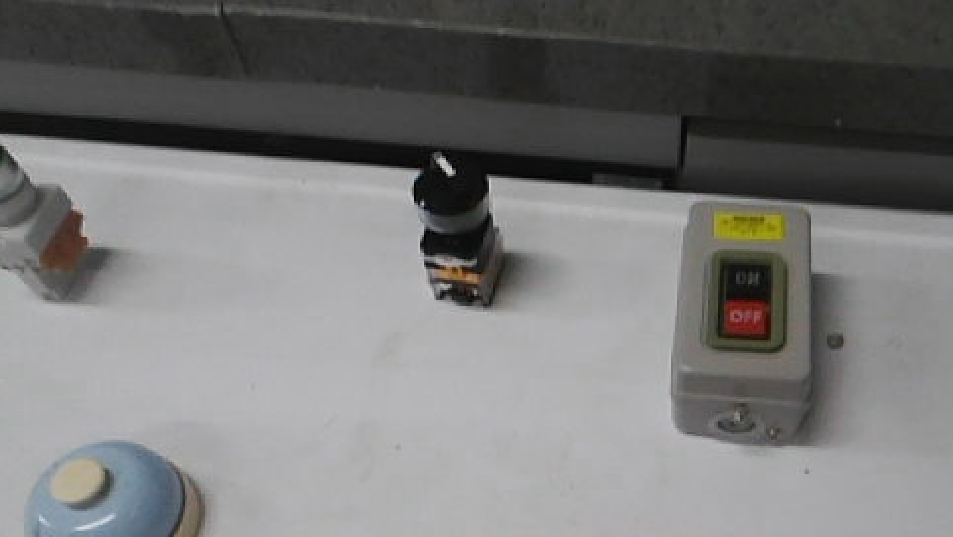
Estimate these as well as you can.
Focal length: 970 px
(1) Edge to edge, how wide is the grey switch box, in m? Use a full sentence.
Solution: The grey switch box is approximately 0.056 m in width.
(2) Work out how far the grey switch box is from the camera's viewpoint. I need it in m. Use a full sentence.
Solution: The depth at the grey switch box is 0.414 m.
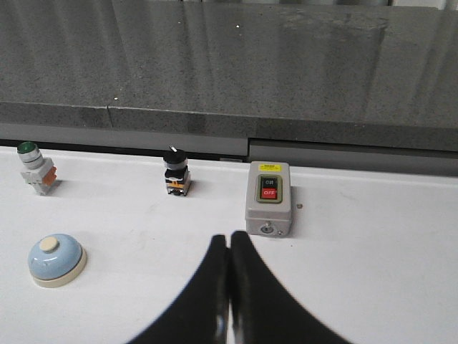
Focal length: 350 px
(3) Work out how far the grey switch box is from the camera's viewpoint. I need it in m. Use a full sentence.
Solution: The depth at the grey switch box is 0.443 m.
